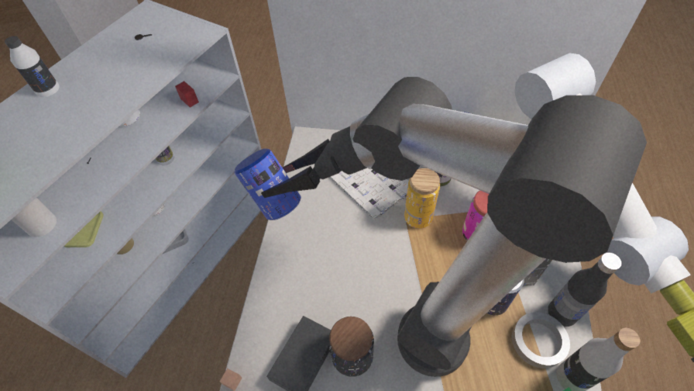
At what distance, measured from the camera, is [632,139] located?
40.3 centimetres

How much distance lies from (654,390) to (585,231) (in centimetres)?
147.2

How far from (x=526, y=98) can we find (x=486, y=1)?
0.220m

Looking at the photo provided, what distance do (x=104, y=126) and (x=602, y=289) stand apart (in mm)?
1121

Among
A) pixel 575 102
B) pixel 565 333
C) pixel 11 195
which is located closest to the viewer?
pixel 575 102

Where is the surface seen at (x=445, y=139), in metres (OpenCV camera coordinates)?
(0.115, -0.066, 0.538)

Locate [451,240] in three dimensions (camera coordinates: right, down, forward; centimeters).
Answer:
(24.1, 10.4, 105.9)

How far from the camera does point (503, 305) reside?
2.970 ft

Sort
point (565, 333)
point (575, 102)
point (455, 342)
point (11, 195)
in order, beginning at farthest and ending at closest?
point (11, 195) > point (565, 333) > point (455, 342) > point (575, 102)

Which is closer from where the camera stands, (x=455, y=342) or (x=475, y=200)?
(x=455, y=342)

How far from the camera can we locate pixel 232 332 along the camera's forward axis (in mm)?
1634

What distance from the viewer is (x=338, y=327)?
2.736ft

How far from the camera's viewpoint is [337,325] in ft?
2.744

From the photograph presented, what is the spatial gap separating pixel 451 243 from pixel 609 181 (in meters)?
0.691

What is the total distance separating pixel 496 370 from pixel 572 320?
0.180 m

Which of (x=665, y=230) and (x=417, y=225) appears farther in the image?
(x=417, y=225)

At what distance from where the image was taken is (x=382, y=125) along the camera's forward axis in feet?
2.069

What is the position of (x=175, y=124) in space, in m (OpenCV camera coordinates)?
(-0.492, -0.203, 1.321)

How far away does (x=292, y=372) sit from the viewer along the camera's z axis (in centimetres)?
87.0

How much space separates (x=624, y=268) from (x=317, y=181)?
59.3 cm

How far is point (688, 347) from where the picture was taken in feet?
2.503

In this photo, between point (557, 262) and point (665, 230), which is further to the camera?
point (557, 262)

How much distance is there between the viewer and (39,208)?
1.078 metres
